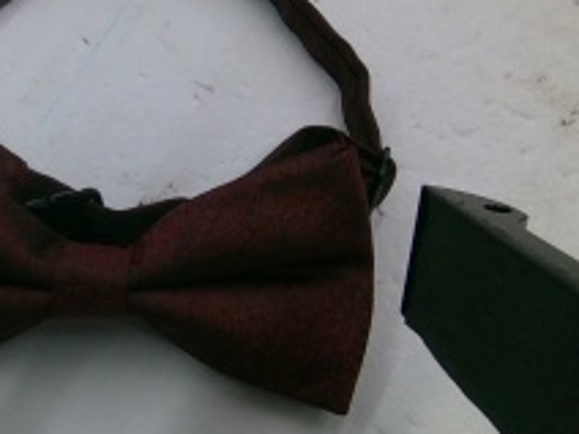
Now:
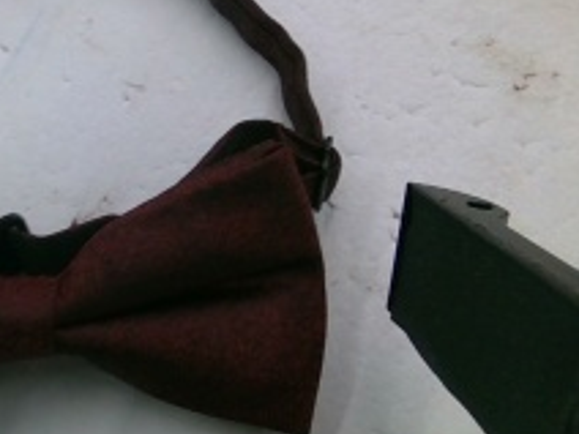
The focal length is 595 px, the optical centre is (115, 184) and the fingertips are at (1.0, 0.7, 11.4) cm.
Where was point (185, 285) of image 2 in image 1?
[248, 265]
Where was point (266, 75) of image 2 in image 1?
[328, 88]
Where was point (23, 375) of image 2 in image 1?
[93, 331]
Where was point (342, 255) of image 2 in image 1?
[387, 258]
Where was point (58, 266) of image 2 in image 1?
[131, 237]
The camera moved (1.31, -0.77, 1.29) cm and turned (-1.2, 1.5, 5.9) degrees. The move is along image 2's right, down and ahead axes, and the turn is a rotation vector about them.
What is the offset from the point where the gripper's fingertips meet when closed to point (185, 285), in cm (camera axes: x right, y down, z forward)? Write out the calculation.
In image 1: (248, 265)
Lens distortion: small
With the camera's turn undone = (248, 265) rotated by (1.2, -1.5, -5.9) degrees = (238, 239)
Shift in x = 238 − 185 = 53 px
Pixels from centre = 238 − 115 = 123 px
Depth = (focal length × move right − pixels from centre × move ahead) / shift = (595 × 1.31 − 123 × 1.29) / 53 = (779.45 − 158.67) / 53 = 620.78 / 53 = 11.7 cm
Right of the camera = (x − centre x) × depth / focal length = (185 − 115) × 11.7 / 595 = 1.4 cm
Down from the camera = (y − centre y) × depth / focal length = (285 − 184) × 11.7 / 595 = 2.0 cm
From the fingertips = (right, down, depth) − fingertips = (1.4, 2.0, 11.7) − (1.0, 0.7, 11.4) = (0.4, 1.3, 0.3) cm
Between the fingers? maybe
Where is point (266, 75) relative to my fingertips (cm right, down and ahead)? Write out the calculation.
In image 1: (328, 88)
Lens distortion: small
With the camera's turn undone = (328, 88) rotated by (1.2, -1.5, -5.9) degrees = (300, 56)
Shift in x = 300 − 266 = 34 px
Pixels from centre = 300 − 115 = 185 px
Depth = (focal length × move right − pixels from centre × move ahead) / shift = (595 × 1.31 − 185 × 1.29) / 34 = (779.45 − 238.65) / 34 = 540.8 / 34 = 15.9 cm
Right of the camera = (x − centre x) × depth / focal length = (266 − 115) × 15.9 / 595 = 4.0 cm
Down from the camera = (y − centre y) × depth / focal length = (75 − 184) × 15.9 / 595 = -2.9 cm
From the fingertips = (right, down, depth) − fingertips = (4.0, -2.9, 15.9) − (1.0, 0.7, 11.4) = (3.0, -3.6, 4.5) cm
Between the fingers? no
